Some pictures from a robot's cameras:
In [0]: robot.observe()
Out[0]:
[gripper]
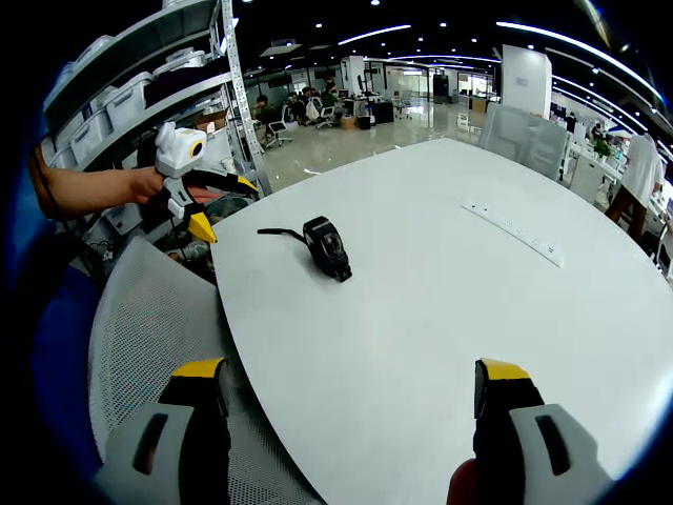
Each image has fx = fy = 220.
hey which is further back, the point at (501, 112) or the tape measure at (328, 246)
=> the point at (501, 112)
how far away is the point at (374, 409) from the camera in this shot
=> 0.22m
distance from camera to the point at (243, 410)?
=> 0.23m
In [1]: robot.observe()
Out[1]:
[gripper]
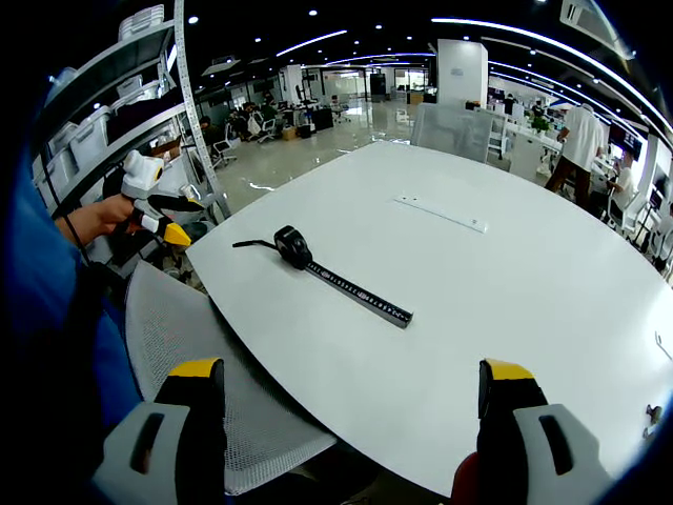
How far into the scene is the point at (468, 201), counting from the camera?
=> 0.63m
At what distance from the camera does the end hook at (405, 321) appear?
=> 0.36m
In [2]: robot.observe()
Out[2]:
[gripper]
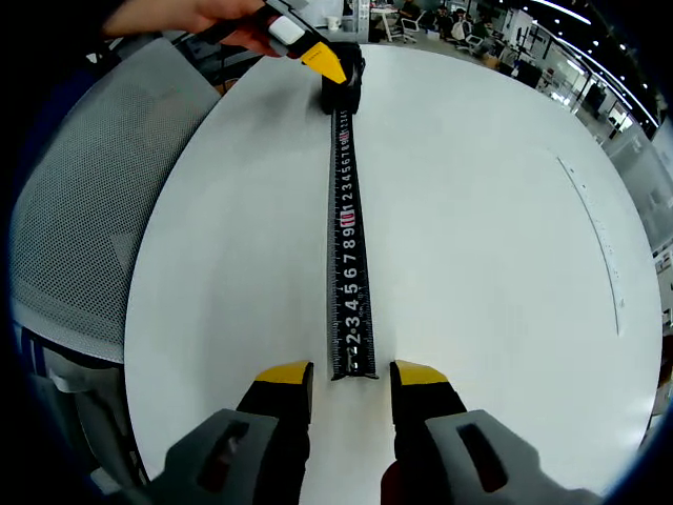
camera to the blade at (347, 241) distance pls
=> 0.14m
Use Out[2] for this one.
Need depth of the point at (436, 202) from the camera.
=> 0.17m
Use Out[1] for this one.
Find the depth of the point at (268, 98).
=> 4.86m
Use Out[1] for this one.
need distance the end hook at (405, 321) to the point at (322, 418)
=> 0.21m
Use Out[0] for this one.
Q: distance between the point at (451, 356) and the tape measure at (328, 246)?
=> 0.25m
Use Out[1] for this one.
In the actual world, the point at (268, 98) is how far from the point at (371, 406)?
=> 6.96m
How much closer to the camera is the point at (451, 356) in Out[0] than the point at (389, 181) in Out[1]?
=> 0.51m
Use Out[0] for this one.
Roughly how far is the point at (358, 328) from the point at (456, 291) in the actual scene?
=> 0.17m
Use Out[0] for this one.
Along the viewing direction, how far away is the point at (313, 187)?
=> 0.65m
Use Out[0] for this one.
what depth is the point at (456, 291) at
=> 0.32m
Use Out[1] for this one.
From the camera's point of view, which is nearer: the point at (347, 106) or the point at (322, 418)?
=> the point at (322, 418)
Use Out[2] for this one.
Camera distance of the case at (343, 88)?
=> 0.19m
